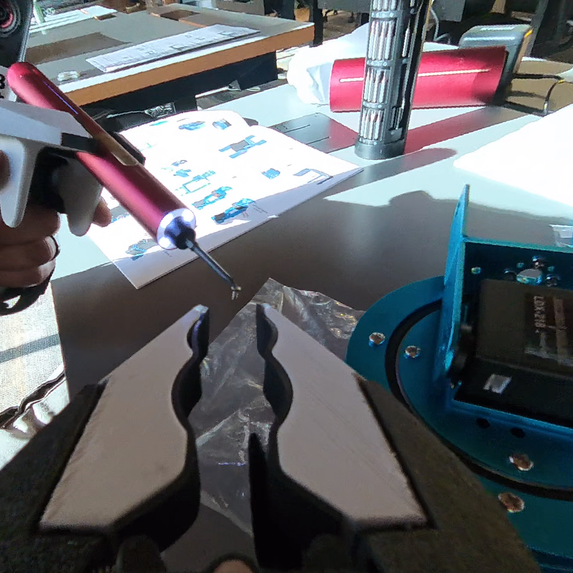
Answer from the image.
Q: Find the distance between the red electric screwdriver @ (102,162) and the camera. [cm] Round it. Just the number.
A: 16
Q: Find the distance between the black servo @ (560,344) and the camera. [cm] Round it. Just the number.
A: 12
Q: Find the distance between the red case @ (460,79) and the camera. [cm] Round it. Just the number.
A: 53
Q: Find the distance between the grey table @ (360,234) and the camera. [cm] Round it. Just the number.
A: 36
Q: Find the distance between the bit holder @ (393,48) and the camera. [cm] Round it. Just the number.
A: 41
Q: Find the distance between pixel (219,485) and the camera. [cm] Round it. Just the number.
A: 18
